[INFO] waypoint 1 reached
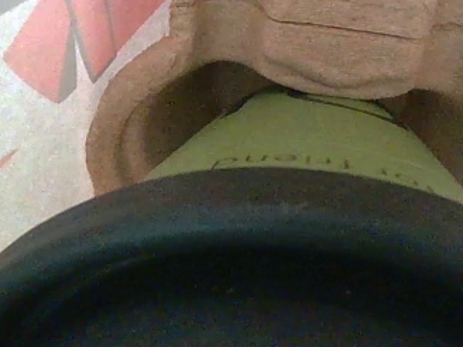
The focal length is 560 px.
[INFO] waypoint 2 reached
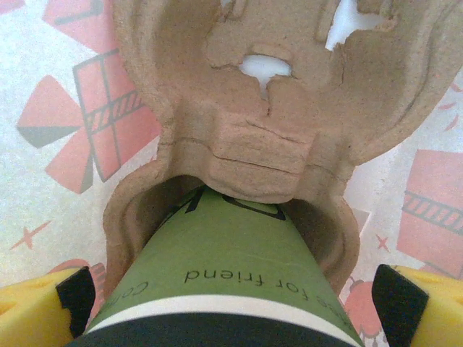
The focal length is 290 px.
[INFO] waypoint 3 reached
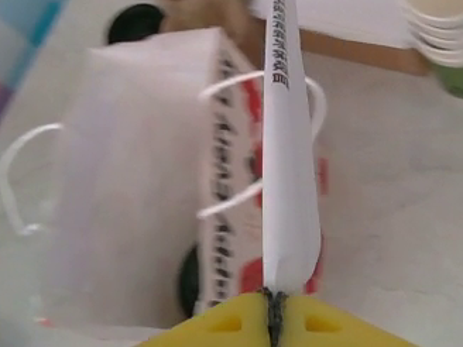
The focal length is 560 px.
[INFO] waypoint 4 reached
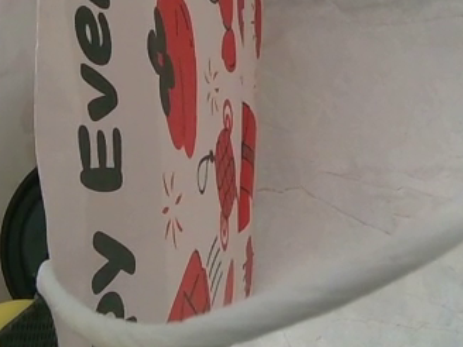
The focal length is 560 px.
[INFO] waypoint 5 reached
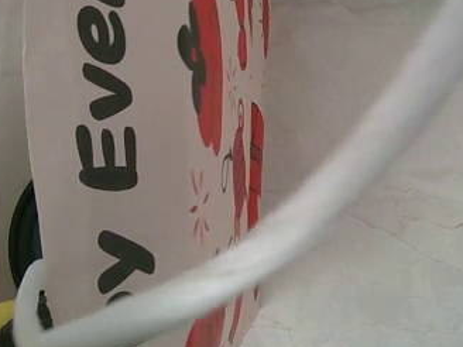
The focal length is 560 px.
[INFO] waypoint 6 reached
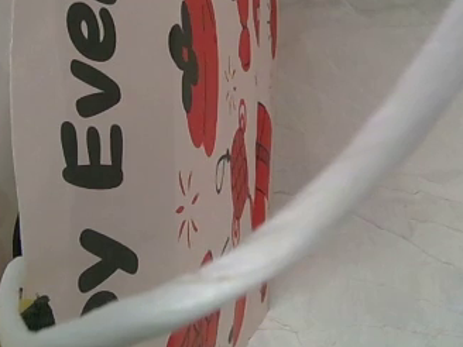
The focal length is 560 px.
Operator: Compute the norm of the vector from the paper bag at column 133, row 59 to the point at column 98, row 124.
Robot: 1.9cm
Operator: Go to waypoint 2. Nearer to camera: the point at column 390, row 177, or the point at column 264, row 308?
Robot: the point at column 264, row 308
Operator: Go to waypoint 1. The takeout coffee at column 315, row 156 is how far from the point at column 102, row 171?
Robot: 5.9cm
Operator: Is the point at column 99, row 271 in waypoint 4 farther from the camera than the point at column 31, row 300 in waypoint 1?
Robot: yes
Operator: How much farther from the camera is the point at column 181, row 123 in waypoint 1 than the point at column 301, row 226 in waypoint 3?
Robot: 2.1cm
